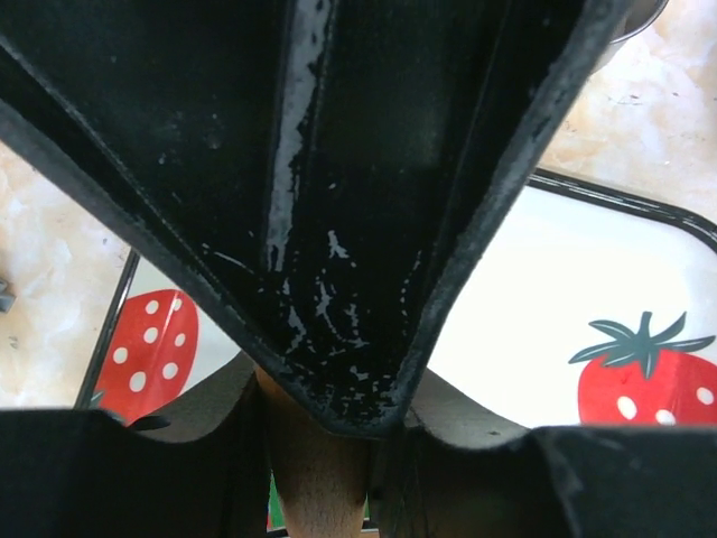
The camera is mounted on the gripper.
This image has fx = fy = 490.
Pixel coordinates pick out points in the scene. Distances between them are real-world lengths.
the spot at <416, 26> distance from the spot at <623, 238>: 0.214 meters.
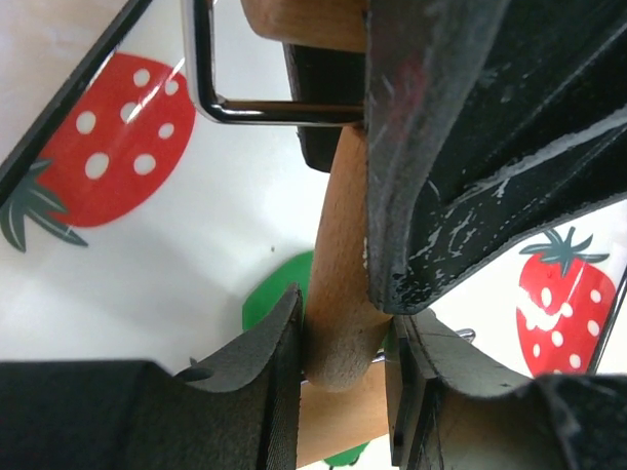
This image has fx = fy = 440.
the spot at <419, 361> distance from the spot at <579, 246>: 0.201 meters.
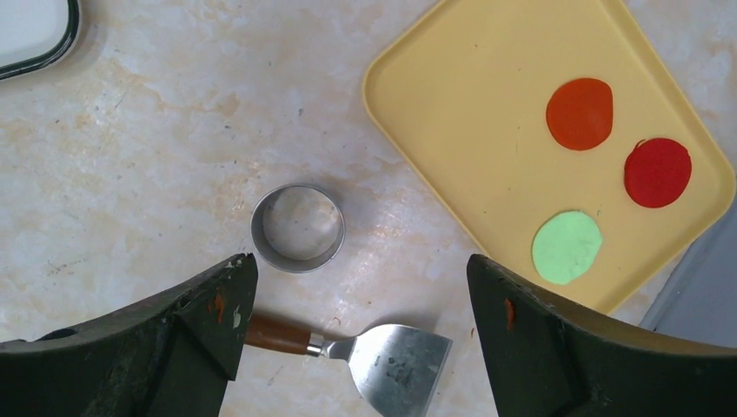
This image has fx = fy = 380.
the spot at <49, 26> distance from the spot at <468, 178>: 0.349 meters.
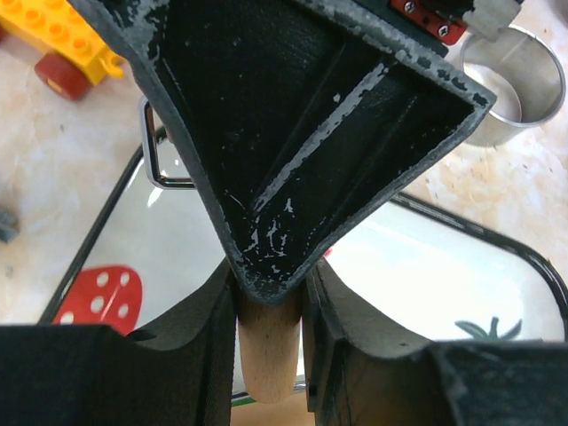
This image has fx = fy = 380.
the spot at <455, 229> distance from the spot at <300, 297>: 0.158 meters.
